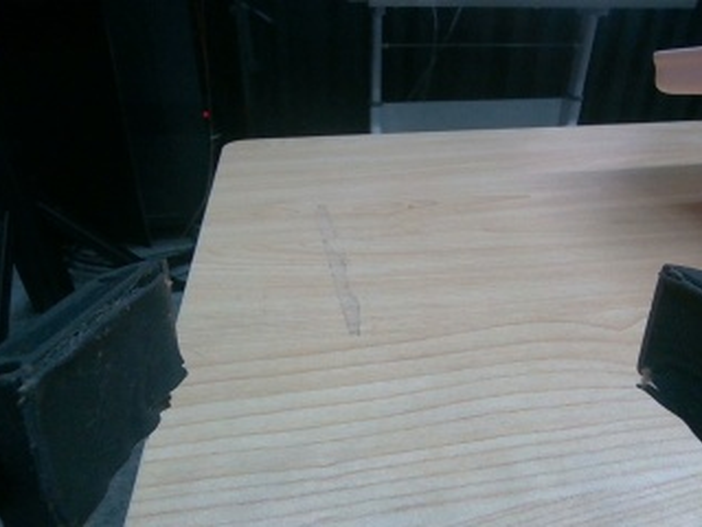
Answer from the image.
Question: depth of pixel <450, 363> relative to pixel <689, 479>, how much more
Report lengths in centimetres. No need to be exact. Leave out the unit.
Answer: 5

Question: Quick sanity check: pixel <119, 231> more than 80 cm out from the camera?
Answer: Yes.

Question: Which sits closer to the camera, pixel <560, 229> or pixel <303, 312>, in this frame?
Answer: pixel <303, 312>

